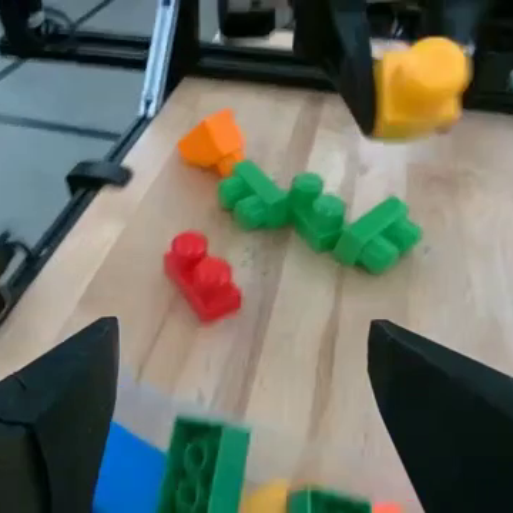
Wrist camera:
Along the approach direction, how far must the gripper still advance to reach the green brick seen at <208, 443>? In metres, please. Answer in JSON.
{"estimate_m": 0.064}
